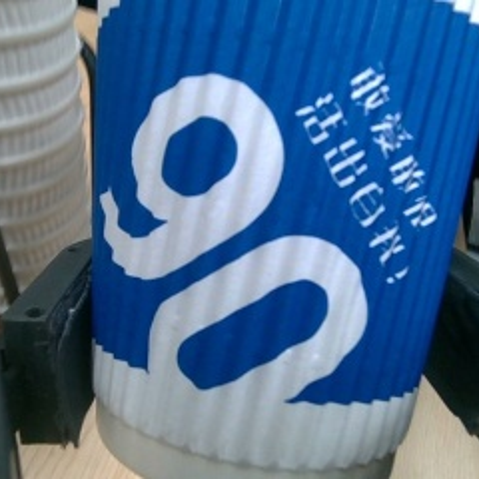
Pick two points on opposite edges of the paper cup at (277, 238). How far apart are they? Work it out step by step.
True span ≈ 5.3 cm
Opposite edges: (94, 238), (452, 238)
Apparent span = 452 - 94 = 358 px
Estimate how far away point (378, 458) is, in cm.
6.8
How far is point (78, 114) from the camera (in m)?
0.18
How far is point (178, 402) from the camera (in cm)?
6.3
